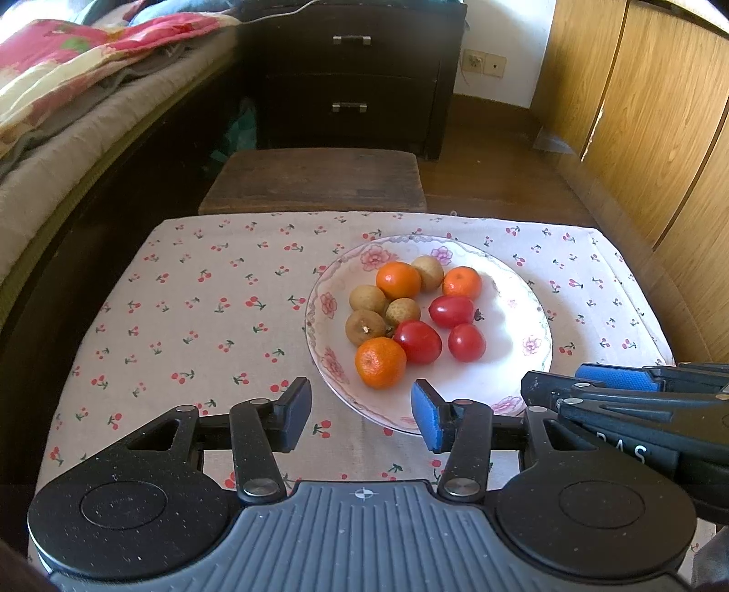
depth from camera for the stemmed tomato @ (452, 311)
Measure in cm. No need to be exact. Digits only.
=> 25
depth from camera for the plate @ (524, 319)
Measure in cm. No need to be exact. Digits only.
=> 25
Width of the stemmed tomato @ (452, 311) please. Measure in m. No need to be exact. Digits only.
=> 0.03
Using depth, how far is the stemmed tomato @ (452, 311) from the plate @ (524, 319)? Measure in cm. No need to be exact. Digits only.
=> 6
